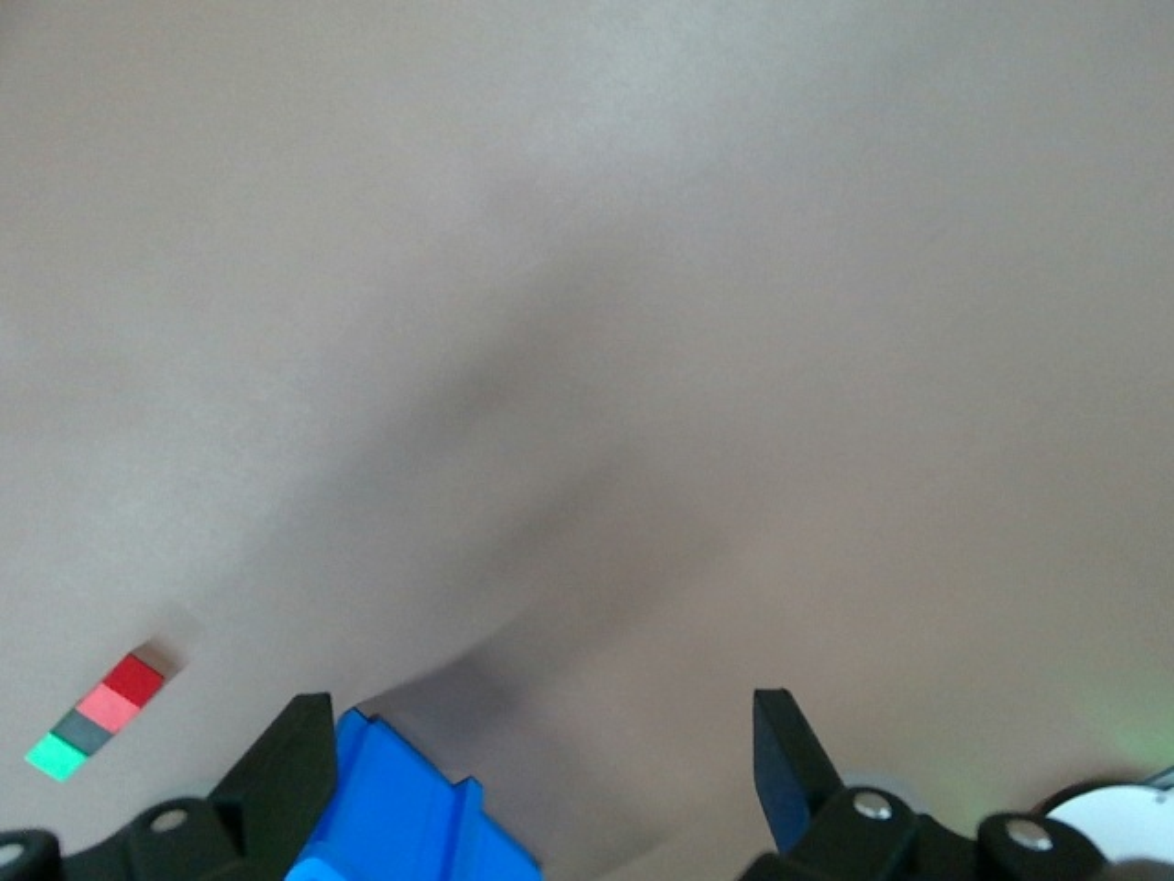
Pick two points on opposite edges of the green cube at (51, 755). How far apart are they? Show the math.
Actual size ≈ 3.3 cm
Edges: (36, 745), (75, 770)
Apparent size = √((75 - 36)² + (770 - 745)²) = 46 px
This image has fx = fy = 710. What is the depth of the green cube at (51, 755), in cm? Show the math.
Depth = focal length × actual size / apparent size = 710 × 3.3 / 46 = 50.9 cm
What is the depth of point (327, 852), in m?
0.445
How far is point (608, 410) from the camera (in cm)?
49.2
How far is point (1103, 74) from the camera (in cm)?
41.7
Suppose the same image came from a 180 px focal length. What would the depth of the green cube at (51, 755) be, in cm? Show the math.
Depth = focal length × actual size / apparent size = 180 × 3.3 / 46 = 12.9 cm
